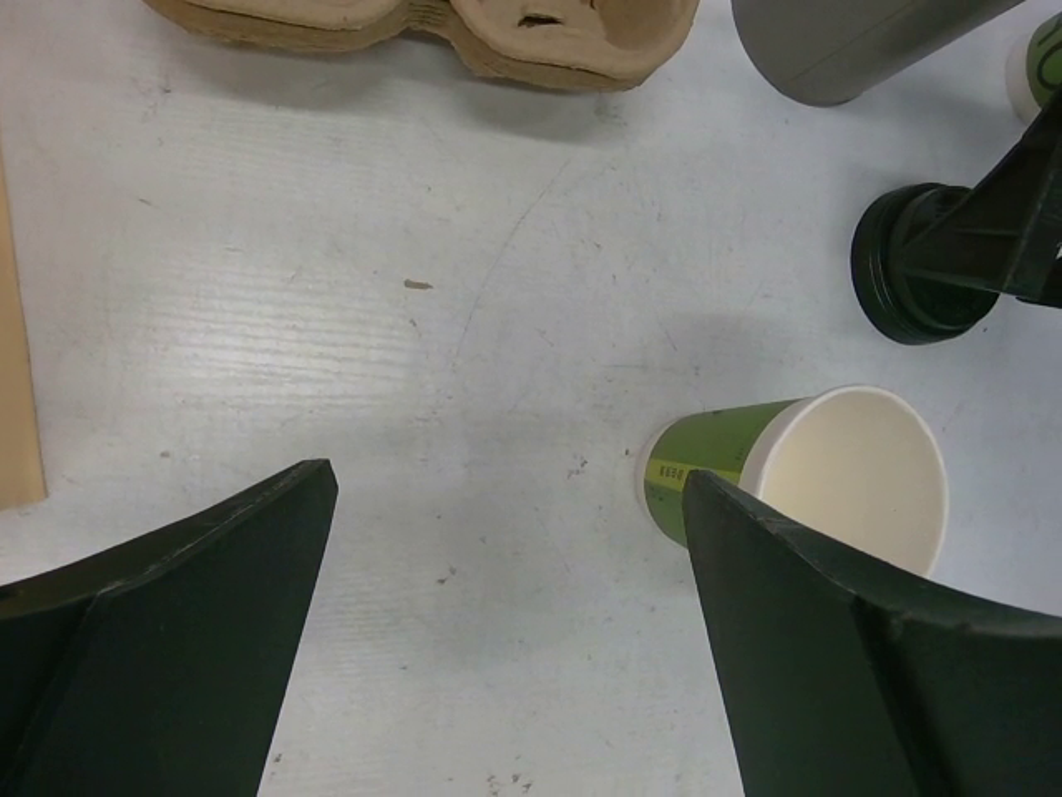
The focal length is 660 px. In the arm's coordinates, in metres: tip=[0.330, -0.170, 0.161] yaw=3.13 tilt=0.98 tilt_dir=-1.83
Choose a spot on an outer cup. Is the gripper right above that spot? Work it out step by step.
Outer cup: at (847, 460)
Going straight down, the gripper lands at: (407, 458)
Gap right in the image ≈ 0.162 m
Gap up in the image ≈ 0.002 m
Image right, in the arm's axes = (cos(yaw), sin(yaw)) = (cos(3.13), sin(3.13)) = (-1.000, 0.012)
Image up, in the arm's axes = (-sin(yaw), cos(yaw)) = (-0.012, -1.000)
Move = gap right · image right + gap up · image up = 0.162 · (-1.000, 0.012) + 0.002 · (-0.012, -1.000) = (-0.162, 0.000) m
Target = tip + move = (0.330, -0.170) + (-0.162, 0.000) = (0.168, -0.170) m
Length of the move = √((-0.162)² + 0.000²) = 0.162 m
Lined up (within 0.02 m)? 0.162 ≥ 0.02, so no
